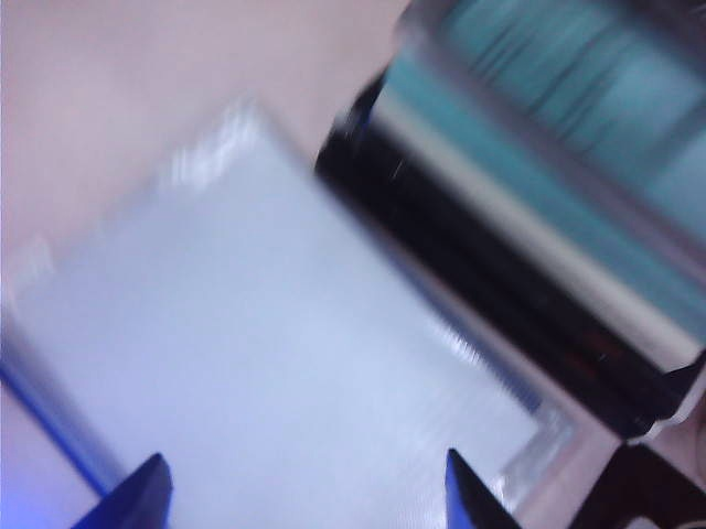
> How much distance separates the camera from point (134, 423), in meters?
0.32 meters
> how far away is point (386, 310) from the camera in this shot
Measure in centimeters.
35 centimeters
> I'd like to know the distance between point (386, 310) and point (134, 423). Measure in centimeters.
18 centimeters
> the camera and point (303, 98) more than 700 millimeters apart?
Nope
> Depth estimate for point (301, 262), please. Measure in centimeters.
35 centimeters
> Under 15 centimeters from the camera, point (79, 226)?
Nope
